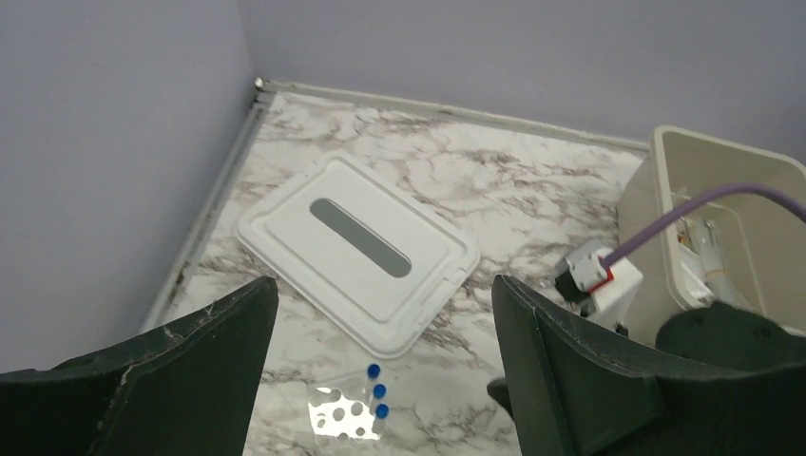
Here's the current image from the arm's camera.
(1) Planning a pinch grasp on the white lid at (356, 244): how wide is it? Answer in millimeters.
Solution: 287 mm
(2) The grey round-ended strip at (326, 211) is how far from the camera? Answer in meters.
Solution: 0.578 m
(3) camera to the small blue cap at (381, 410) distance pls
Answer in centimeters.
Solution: 45.4 cm
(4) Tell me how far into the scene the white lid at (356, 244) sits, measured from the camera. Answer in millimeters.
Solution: 554 mm
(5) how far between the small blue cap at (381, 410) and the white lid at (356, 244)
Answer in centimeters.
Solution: 21.1 cm
